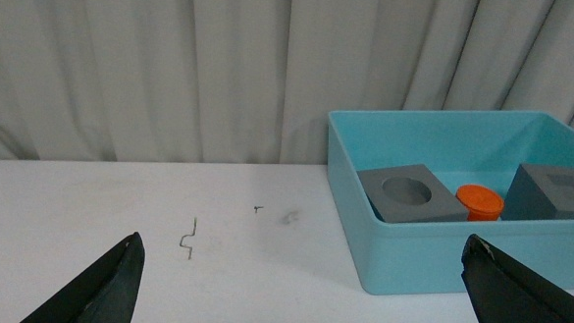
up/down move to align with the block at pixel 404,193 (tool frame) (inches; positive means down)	7.1
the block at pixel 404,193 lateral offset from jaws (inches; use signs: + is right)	5.9
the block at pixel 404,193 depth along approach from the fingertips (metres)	0.271
